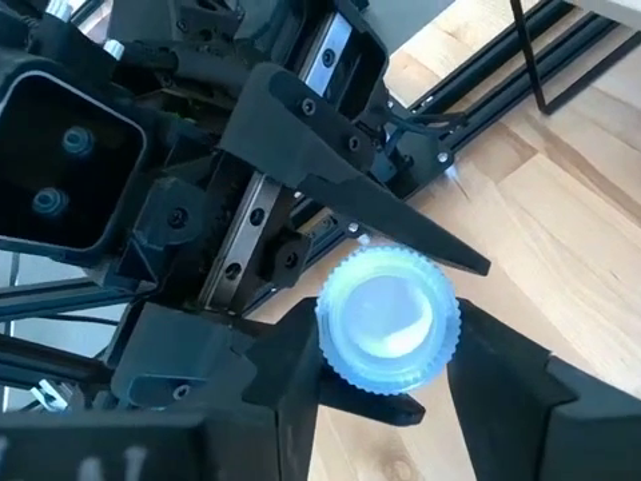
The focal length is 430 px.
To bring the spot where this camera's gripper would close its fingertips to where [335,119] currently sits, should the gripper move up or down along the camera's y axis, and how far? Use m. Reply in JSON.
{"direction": "up", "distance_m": 0.057}

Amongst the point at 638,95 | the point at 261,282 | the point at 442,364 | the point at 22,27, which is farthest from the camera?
the point at 638,95

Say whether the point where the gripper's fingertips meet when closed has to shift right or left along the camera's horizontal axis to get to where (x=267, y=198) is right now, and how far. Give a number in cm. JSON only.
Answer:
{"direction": "left", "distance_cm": 3.6}

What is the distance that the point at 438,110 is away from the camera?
17.33 inches

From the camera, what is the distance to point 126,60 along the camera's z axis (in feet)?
0.48

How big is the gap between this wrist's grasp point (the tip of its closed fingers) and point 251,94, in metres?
0.07

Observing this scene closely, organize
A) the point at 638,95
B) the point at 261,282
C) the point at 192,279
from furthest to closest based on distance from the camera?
the point at 638,95 → the point at 261,282 → the point at 192,279

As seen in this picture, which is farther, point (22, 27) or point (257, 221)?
point (257, 221)

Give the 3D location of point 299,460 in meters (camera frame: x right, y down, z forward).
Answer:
(-0.003, 0.036, 0.070)

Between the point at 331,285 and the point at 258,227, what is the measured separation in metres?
0.07

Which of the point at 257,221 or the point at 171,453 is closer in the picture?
the point at 171,453

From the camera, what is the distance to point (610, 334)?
28.0 cm

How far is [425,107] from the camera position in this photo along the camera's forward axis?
44.0 cm

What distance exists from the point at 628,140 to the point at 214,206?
348 millimetres

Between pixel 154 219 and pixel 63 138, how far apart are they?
0.106ft

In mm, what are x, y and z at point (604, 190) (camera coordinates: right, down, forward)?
(225, -40, 323)

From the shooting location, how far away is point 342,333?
89 mm

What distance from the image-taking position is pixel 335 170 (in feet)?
0.38

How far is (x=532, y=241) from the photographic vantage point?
0.34 metres

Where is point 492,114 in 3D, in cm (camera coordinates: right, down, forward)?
(16.7, -12.3, 40.4)

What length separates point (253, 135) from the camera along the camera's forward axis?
12.0 cm

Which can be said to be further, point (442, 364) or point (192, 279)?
point (192, 279)

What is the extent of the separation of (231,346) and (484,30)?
487 millimetres

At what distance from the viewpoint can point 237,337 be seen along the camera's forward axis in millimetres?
120

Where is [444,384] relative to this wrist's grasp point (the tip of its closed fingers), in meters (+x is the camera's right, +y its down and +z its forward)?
(0.079, 0.094, 0.218)

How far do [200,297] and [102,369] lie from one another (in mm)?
372

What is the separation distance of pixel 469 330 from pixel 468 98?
1.321 feet
